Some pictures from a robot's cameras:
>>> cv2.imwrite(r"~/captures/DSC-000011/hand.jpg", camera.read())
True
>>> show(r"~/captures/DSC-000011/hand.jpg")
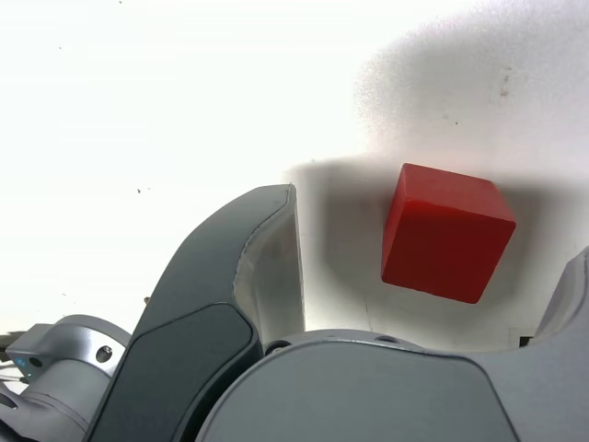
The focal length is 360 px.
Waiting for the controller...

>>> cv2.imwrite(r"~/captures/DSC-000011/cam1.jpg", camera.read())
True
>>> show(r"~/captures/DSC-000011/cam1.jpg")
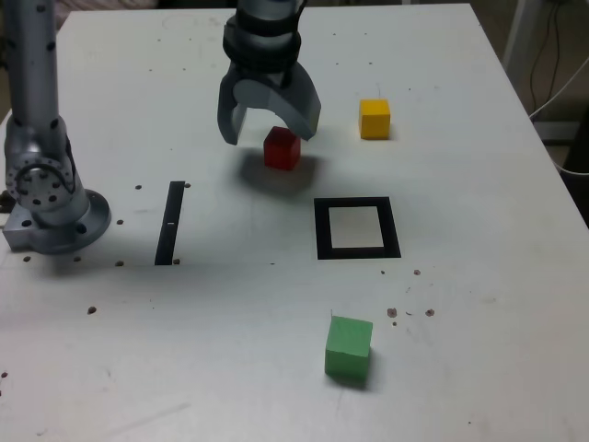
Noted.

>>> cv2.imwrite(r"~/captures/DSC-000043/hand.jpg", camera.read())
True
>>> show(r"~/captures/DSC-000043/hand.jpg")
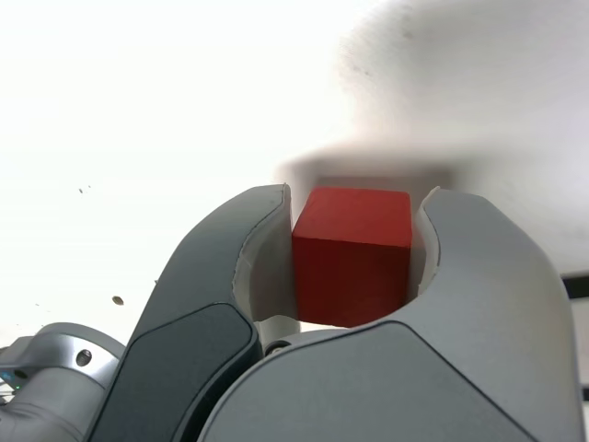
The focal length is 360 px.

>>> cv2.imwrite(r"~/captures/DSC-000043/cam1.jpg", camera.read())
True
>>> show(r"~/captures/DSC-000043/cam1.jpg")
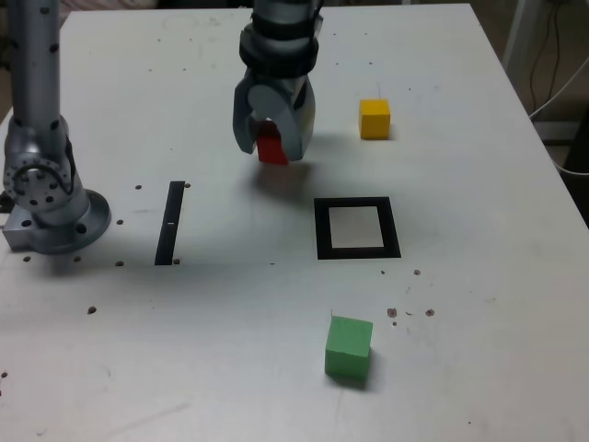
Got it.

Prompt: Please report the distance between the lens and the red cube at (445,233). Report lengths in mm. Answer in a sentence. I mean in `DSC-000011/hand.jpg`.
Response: The depth is 135 millimetres.

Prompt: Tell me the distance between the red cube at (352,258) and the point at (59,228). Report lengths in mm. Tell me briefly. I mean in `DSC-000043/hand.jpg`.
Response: Somewhere around 198 millimetres.

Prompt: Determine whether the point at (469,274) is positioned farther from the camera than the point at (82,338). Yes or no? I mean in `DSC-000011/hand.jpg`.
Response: No

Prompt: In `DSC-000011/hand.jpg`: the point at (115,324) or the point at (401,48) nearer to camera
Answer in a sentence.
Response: The point at (401,48) sits closer.

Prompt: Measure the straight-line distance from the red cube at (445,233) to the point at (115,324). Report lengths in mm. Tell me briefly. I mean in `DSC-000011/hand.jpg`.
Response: About 250 millimetres apart.

